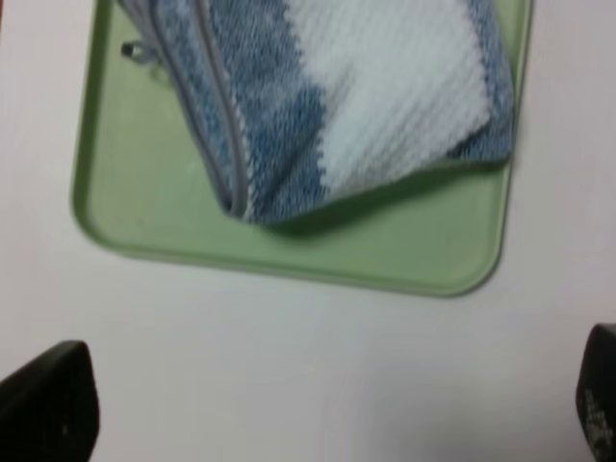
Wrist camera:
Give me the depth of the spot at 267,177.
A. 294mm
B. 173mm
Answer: A
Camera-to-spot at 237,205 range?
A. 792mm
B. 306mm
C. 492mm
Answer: B
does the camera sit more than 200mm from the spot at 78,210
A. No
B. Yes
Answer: B
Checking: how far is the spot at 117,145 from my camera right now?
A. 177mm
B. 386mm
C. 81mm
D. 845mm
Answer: B
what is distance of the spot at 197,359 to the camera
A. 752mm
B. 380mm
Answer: B
